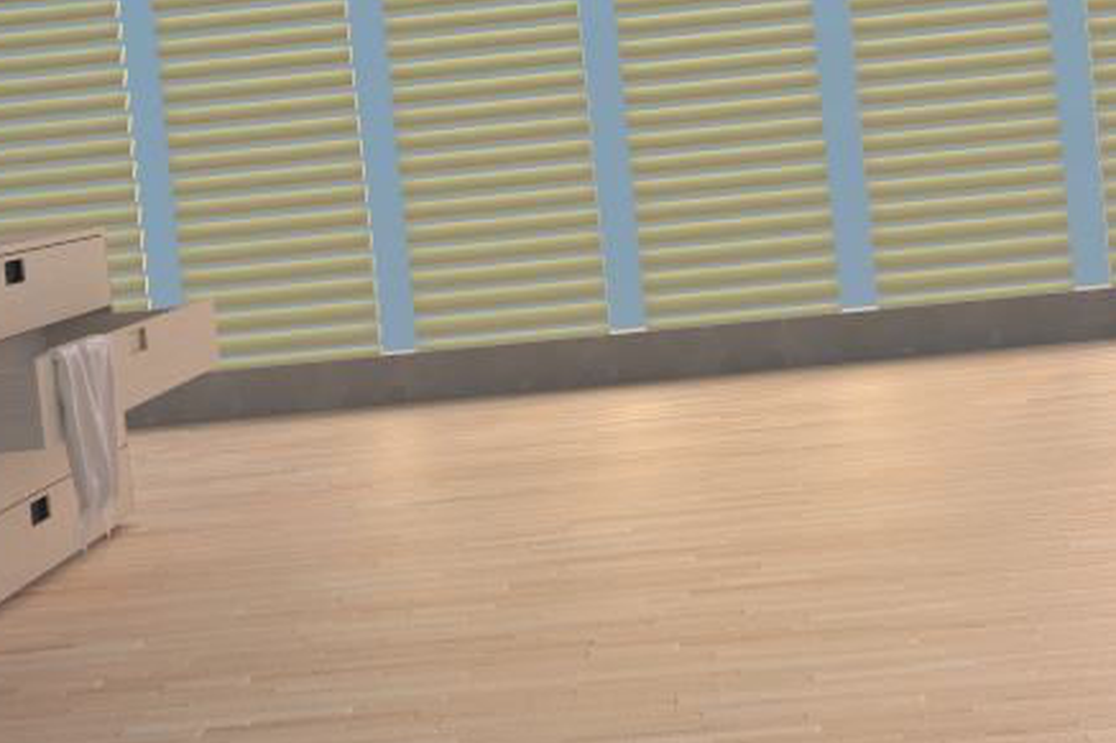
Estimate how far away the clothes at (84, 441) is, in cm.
374.1
